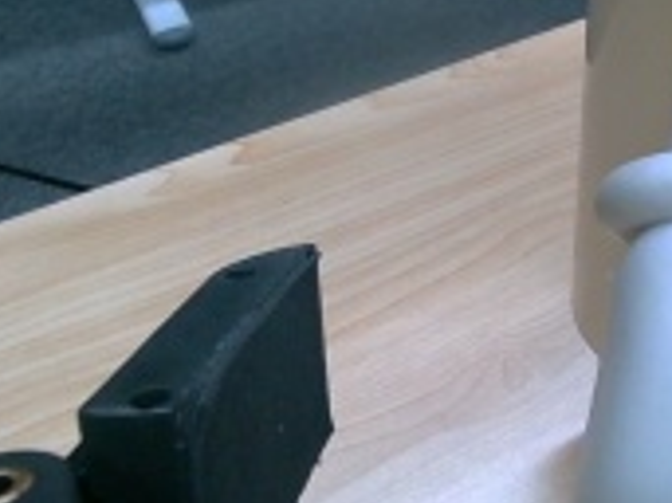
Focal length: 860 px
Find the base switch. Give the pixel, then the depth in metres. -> Base switch not found
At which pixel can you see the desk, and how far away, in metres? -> (80, 316), 0.371 meters
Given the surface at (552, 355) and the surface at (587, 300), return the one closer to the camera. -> The surface at (587, 300)
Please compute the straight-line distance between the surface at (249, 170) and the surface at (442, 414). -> Around 0.157 meters
